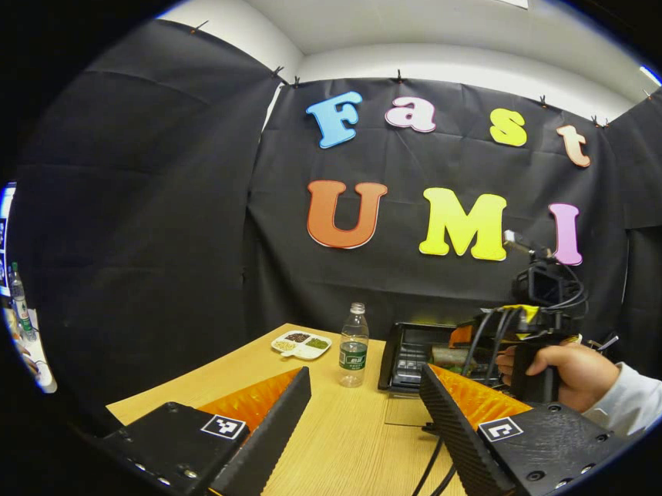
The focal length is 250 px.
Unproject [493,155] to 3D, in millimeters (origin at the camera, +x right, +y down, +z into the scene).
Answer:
(669, -473, 817)

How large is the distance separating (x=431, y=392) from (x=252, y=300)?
94.3 centimetres

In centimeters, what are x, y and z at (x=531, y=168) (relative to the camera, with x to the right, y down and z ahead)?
(84.4, -42.4, 75.6)

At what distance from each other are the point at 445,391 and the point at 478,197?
0.939 m

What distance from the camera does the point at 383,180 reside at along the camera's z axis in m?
0.915

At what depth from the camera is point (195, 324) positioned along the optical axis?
0.765 meters

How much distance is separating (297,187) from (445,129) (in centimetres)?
70.1

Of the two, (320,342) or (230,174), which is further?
(230,174)

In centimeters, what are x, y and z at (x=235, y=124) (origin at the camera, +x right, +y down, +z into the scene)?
(-41.4, -57.5, 84.4)

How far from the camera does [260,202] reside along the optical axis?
3.229ft

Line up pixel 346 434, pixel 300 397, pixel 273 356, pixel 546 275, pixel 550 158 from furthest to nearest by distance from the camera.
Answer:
pixel 550 158
pixel 273 356
pixel 346 434
pixel 546 275
pixel 300 397

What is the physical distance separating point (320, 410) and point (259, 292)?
668mm

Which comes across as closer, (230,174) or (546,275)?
(546,275)

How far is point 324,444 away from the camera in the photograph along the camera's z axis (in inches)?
10.58

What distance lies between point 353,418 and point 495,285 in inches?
28.97

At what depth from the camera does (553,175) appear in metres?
0.698

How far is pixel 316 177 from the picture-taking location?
979 mm

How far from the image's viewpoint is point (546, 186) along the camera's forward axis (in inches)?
28.04

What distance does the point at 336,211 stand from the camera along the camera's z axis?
932 mm

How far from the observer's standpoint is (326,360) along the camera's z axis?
57.7 cm

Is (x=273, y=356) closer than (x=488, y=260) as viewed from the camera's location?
Yes

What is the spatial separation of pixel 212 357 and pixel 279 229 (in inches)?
25.26

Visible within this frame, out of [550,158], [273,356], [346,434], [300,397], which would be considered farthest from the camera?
[550,158]
